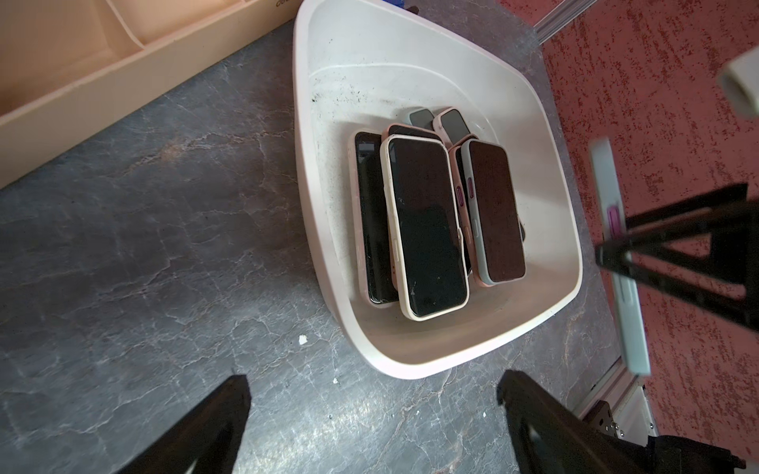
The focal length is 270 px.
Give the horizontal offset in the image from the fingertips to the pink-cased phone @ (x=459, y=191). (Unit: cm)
The side offset from the fingertips to the pink-cased phone @ (x=459, y=191) works out to 9.0 centimetres to the right.
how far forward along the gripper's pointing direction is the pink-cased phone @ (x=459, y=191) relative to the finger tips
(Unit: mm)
Counting only the direction the gripper points, the pink-cased phone @ (x=459, y=191) is ahead of the jaw tips by 215 millimetres.
